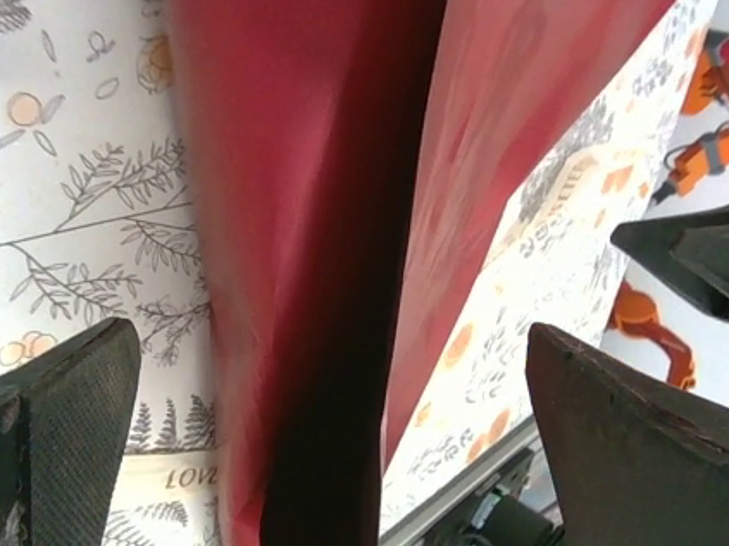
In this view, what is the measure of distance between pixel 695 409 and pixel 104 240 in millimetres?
179

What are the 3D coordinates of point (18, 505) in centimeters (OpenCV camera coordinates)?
(-4.8, 3.2, 9.2)

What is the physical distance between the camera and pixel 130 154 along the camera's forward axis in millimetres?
210

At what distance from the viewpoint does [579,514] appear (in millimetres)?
120

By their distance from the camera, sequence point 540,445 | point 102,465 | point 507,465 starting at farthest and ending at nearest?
point 540,445 → point 507,465 → point 102,465

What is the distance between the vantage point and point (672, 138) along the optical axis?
2.601ft

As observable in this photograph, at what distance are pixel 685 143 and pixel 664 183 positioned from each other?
0.050 m

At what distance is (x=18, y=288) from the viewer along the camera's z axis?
19.7 cm

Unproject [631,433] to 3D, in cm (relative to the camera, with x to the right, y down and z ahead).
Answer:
(3.8, 2.3, 9.8)

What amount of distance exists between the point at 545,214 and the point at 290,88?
15.46 inches

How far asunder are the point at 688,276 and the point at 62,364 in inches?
14.80

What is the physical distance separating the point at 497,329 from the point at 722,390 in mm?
435

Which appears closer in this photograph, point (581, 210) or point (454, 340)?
point (454, 340)

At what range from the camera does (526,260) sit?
0.524 meters

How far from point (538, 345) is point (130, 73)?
0.470 ft

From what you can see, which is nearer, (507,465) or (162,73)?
(162,73)

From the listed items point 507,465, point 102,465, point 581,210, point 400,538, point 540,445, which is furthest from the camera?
point 540,445

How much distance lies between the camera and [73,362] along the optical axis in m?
0.113

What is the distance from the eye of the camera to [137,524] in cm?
28.2

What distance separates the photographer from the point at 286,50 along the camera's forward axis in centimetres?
15.1

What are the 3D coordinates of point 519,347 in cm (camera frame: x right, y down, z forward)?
(13.2, 6.3, 59.1)

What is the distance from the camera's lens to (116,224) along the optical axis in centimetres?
21.6

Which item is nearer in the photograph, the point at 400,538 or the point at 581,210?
the point at 400,538
